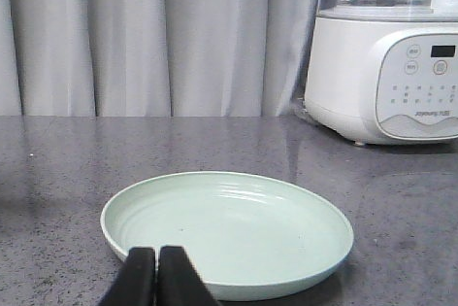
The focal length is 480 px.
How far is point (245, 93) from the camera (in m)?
0.81
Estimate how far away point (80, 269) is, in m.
0.37
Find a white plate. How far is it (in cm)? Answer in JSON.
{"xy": [260, 237], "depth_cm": 40.1}
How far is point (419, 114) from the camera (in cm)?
60.7
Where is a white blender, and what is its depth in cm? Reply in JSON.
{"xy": [387, 77], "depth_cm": 59.0}
